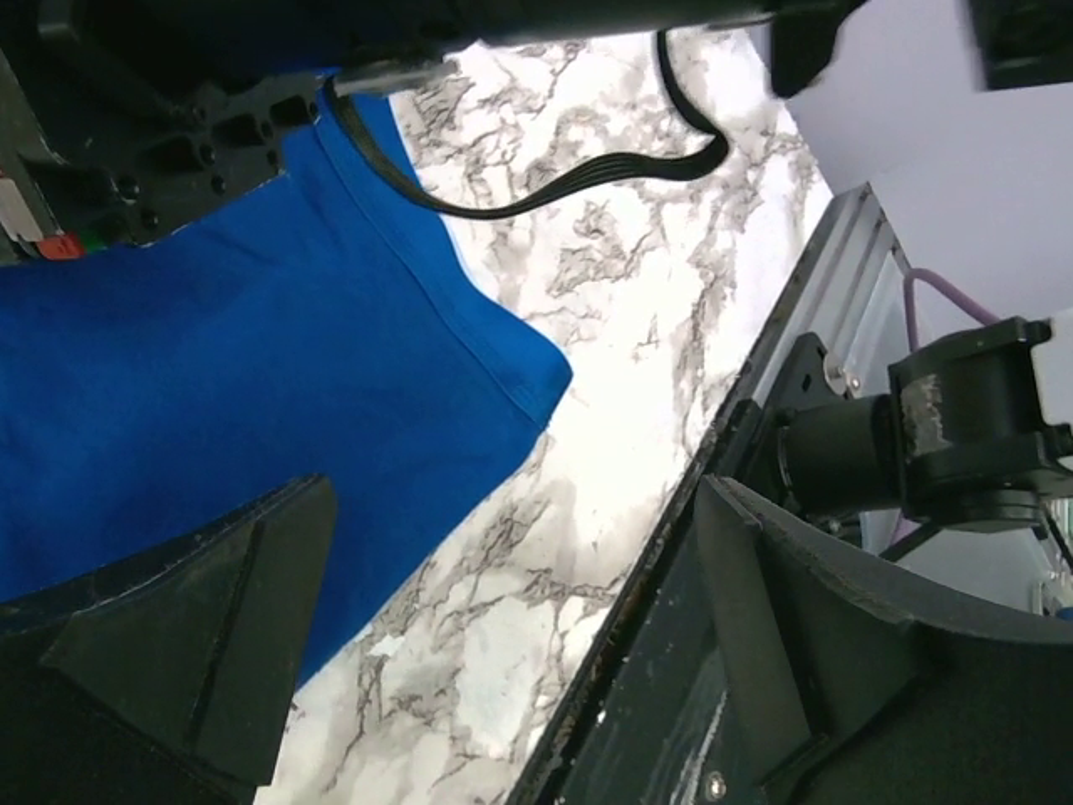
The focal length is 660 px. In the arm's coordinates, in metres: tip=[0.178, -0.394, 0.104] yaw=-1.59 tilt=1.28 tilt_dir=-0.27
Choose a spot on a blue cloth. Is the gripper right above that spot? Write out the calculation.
Blue cloth: at (307, 331)
Going straight down, the gripper lands at: (358, 531)
Error right in the image ≈ -0.024 m
Error up in the image ≈ 0.061 m
Image right, in the arm's axes = (cos(yaw), sin(yaw)) = (cos(-1.59), sin(-1.59)) = (-0.019, -1.000)
Image up, in the arm's axes = (-sin(yaw), cos(yaw)) = (1.000, -0.019)
Move = error right × image right + error up × image up = -0.024 × (-0.019, -1.000) + 0.061 × (1.000, -0.019) = (0.061, 0.023) m
Goal = tip + move = (0.178, -0.394) + (0.061, 0.023) = (0.239, -0.371) m
Distance to move = √(0.061² + 0.023²) = 0.065 m
Lined up (within 0.02 m)? 0.065 ≥ 0.02, so no
